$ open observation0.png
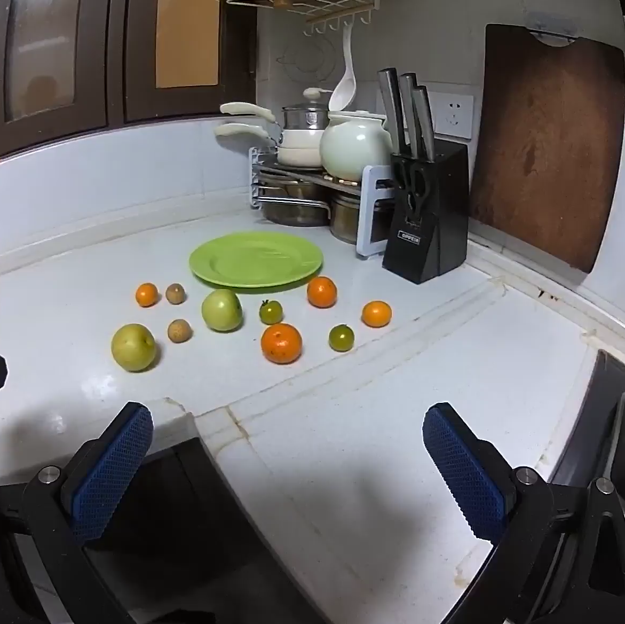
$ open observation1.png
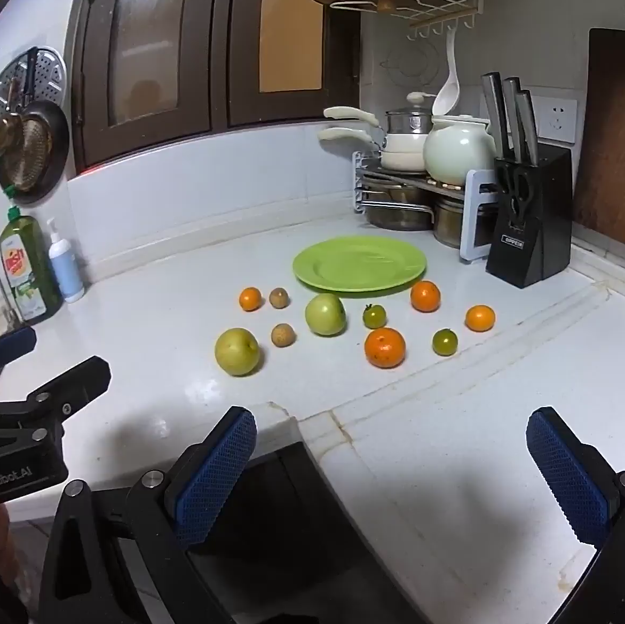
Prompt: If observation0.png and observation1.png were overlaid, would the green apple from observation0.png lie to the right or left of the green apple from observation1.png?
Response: left

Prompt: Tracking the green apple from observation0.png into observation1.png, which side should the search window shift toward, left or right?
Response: right

